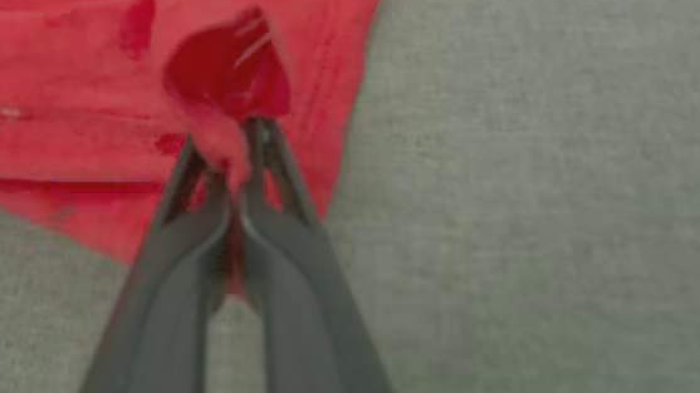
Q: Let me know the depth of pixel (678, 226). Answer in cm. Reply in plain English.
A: That's 17.7 centimeters.
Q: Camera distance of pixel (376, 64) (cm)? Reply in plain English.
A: Roughly 19.8 centimeters.
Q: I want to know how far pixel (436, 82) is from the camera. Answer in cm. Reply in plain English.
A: About 19.6 centimeters from the camera.
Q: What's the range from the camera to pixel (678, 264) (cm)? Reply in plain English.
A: Approximately 17.1 centimeters.
